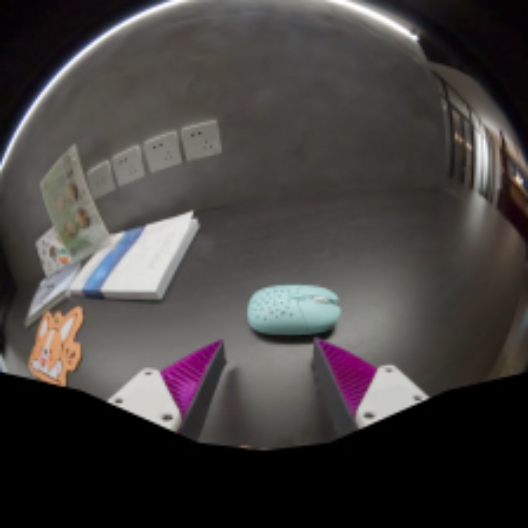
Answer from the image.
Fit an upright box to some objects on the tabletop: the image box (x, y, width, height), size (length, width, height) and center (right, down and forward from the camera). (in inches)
1. mint green computer mouse: [248, 285, 94, 50], [4.0, 2.1, 1.3], [1.4, 2.1, 8.7] in

